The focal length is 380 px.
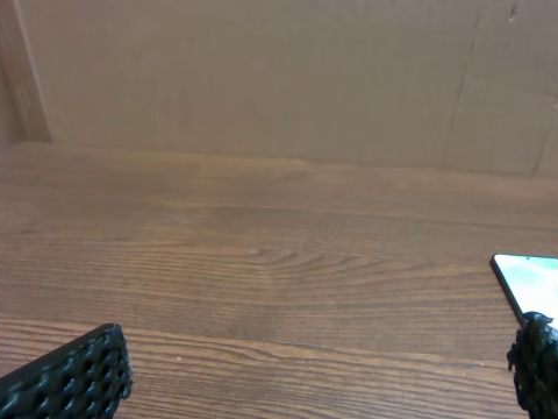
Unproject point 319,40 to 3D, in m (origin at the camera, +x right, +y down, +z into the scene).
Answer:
(0.057, -0.239, 0.531)

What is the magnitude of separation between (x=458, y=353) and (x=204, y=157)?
0.472 m

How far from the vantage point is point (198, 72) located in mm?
579

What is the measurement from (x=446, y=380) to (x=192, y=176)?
1.391ft

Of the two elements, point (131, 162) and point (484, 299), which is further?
point (131, 162)

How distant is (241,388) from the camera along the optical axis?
0.268m

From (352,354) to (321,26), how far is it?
0.436m

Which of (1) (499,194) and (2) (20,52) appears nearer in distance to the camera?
(1) (499,194)

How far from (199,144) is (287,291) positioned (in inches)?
14.36

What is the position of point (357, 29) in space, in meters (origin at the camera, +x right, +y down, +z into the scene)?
(0.110, -0.250, 0.517)

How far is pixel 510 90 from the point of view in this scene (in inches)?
20.50

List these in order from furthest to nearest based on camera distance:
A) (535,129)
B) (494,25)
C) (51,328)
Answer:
1. (535,129)
2. (494,25)
3. (51,328)

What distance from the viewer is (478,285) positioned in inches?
13.77

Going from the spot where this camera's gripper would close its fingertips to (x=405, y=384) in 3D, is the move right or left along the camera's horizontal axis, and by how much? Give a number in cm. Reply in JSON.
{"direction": "right", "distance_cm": 8.4}

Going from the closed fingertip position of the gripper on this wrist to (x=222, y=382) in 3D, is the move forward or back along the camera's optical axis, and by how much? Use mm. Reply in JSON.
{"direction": "forward", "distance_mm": 178}

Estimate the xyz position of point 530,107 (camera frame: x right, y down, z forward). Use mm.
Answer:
(373, -151, 527)

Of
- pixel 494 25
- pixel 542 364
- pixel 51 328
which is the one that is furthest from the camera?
pixel 494 25

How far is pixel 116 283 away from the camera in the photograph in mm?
365

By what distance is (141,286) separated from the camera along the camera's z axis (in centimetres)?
36.1

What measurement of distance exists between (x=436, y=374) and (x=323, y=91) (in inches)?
16.59

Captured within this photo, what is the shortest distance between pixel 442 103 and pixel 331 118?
16.6 centimetres

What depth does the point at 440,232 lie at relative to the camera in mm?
430

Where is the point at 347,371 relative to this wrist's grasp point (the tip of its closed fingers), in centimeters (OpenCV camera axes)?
(4.4, 8.6, 18.1)

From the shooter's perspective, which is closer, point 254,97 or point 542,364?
point 542,364

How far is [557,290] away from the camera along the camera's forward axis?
0.330 m

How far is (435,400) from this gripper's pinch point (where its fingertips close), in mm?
212

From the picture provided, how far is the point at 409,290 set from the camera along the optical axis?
13.68 inches
